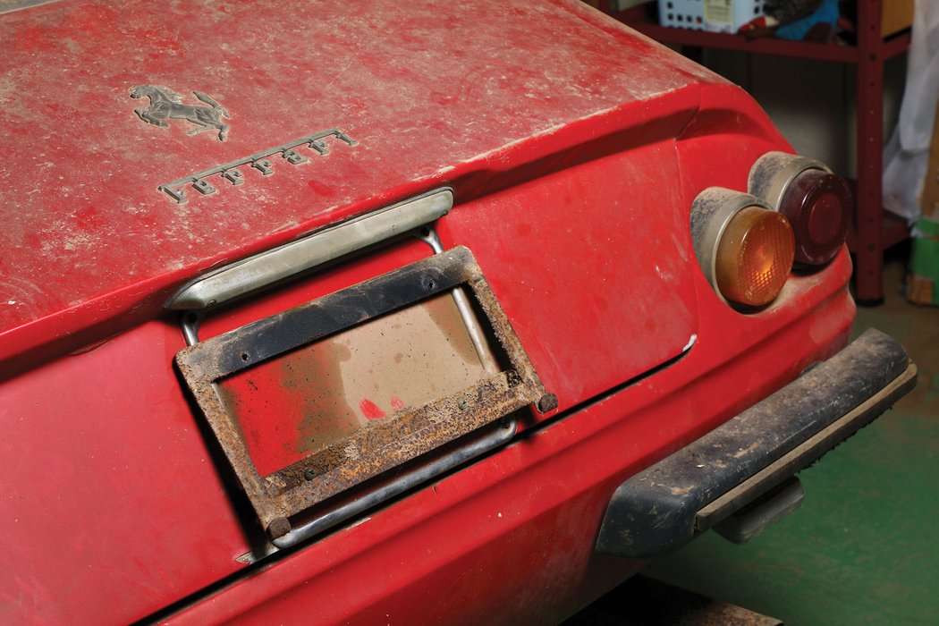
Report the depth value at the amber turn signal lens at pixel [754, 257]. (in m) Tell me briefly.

It's roughly 2.00 metres from the lens.

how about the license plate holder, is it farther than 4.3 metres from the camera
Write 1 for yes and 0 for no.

0

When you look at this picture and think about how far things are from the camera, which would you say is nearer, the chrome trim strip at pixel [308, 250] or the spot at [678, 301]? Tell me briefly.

The chrome trim strip at pixel [308, 250] is in front.

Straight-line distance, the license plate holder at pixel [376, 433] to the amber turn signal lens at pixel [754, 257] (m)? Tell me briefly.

0.54 metres or so.

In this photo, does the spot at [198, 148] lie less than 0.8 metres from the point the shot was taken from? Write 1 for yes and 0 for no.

0

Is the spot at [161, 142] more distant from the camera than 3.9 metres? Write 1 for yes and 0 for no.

0

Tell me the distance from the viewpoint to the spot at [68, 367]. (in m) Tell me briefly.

It's 1.64 metres away.

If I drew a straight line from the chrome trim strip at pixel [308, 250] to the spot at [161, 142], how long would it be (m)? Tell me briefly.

0.24 metres or so.

